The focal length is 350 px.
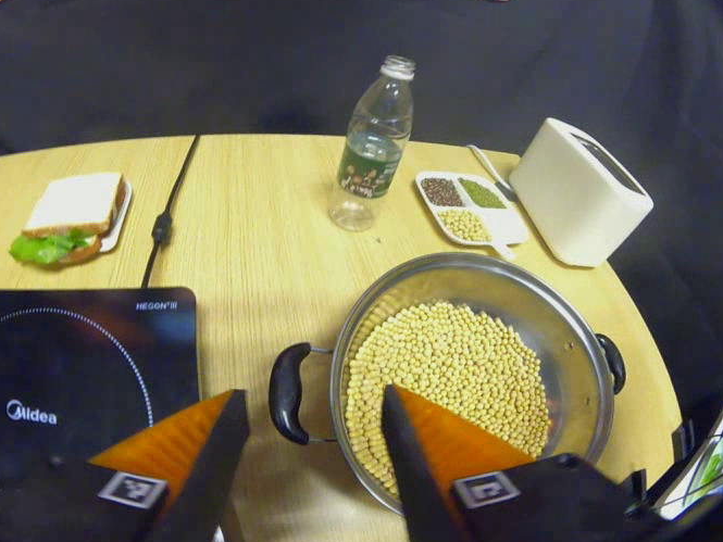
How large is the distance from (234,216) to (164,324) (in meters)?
0.194

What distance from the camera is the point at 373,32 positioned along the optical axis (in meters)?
0.423

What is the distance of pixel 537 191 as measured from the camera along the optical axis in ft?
1.618

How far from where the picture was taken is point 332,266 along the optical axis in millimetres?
373

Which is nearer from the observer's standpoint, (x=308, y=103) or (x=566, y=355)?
(x=566, y=355)

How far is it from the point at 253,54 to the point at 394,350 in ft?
1.598

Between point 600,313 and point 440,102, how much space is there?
50.5 cm

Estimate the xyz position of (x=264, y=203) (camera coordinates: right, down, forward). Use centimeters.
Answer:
(-11.9, -9.5, 41.2)

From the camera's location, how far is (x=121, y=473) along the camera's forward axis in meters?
0.064

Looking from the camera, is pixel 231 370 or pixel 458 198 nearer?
pixel 231 370

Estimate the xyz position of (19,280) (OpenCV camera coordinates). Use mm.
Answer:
(-360, 21, 236)

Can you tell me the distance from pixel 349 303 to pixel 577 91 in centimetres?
80.9

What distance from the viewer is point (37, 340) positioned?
18.2cm

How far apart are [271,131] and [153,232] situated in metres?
0.332

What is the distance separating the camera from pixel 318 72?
0.463 metres

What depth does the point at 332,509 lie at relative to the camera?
0.213m

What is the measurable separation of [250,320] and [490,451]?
0.833 feet

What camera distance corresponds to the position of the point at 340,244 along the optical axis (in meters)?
0.397

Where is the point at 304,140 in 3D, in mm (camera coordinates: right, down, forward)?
(-90, -247, 537)

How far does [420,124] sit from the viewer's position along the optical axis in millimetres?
624

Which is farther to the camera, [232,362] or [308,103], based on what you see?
[308,103]
